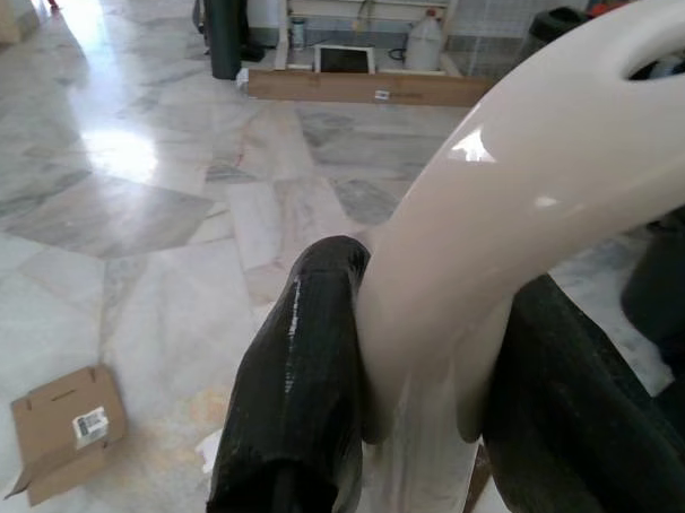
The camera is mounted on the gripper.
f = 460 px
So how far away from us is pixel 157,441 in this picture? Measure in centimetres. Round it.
Depth: 79 cm.
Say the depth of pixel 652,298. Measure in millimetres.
Estimated at 984 mm.
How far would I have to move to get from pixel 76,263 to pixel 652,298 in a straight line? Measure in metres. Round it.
My estimate is 1.29 m.
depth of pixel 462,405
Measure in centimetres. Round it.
Looks like 7 cm.
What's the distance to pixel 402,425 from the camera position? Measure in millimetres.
It's 70 mm away.
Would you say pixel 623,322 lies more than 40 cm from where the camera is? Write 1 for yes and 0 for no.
1
